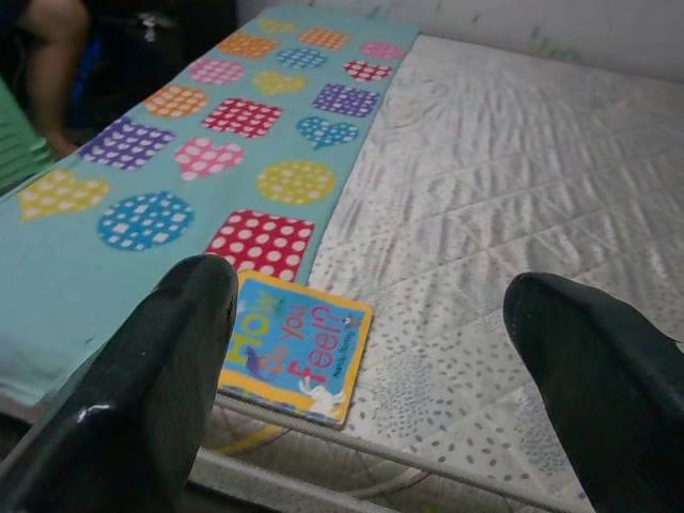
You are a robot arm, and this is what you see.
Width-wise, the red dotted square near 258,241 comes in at 13cm.
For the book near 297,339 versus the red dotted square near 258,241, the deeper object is the red dotted square.
